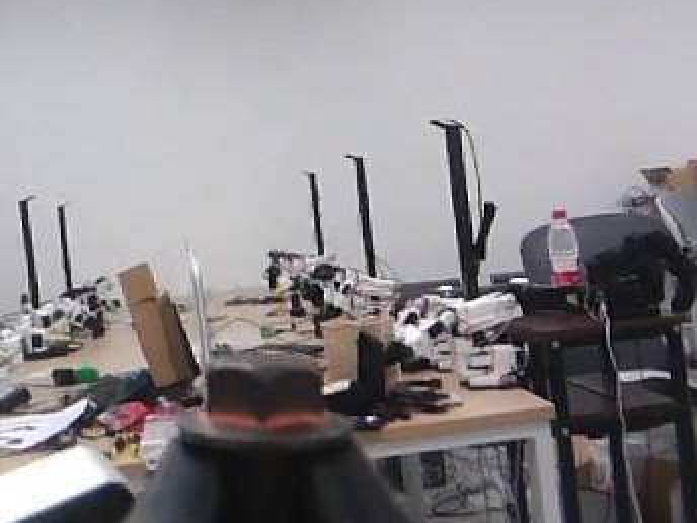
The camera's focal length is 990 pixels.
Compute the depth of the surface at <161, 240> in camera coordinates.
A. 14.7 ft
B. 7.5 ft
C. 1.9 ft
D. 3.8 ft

A

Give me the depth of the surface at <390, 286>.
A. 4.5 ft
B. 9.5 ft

B

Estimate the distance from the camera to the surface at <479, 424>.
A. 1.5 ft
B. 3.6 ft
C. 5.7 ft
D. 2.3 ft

C

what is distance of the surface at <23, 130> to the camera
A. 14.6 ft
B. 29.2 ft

A

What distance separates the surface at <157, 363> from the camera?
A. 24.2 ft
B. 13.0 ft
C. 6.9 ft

C

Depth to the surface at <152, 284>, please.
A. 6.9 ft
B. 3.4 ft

A

